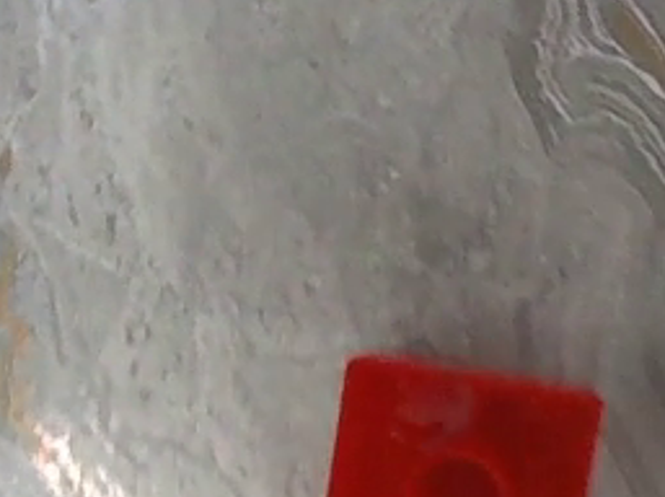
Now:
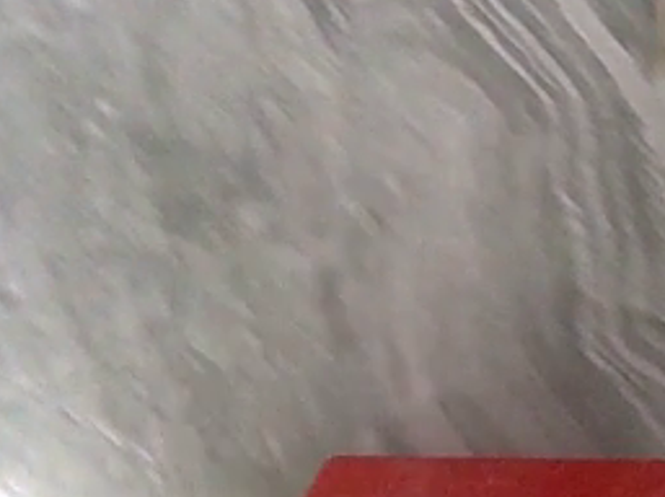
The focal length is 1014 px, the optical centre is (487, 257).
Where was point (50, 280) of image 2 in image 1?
[339, 281]
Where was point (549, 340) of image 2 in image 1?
[664, 370]
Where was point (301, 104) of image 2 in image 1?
[521, 190]
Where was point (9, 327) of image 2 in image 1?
[308, 307]
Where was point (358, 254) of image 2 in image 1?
[545, 294]
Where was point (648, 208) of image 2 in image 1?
out of view
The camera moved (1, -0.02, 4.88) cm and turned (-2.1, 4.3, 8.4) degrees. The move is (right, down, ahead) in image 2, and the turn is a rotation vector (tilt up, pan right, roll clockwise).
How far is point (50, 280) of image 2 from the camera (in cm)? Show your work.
Match in image 1: (339, 281)
Lens distortion: small
Corrected for the turn = (339, 281) rotated by (2.1, -4.3, -8.4) degrees = (263, 271)
Parallax in x = 263 - 50 = 213 px
Pixels from centre = 263 - 487 = -224 px
Depth = (focal length × move right - pixels from centre × move ahead) / parallax = (1014 × 1 - (-224) × 4.88) / 213 = (1014 - (-1093.12)) / 213 = 2107.12 / 213 = 9.9 cm
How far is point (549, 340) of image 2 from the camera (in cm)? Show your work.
Match in image 1: (664, 370)
Lens distortion: small
Corrected for the turn = (664, 370) rotated by (2.1, -4.3, -8.4) degrees = (598, 310)
Parallax in x = 598 - 549 = 49 px
Pixels from centre = 598 - 487 = 111 px
Depth = (focal length × move right - pixels from centre × move ahead) / parallax = (1014 × 1 - 111 × 4.88) / 49 = (1014 - 541.68) / 49 = 472.32 / 49 = 9.6 cm
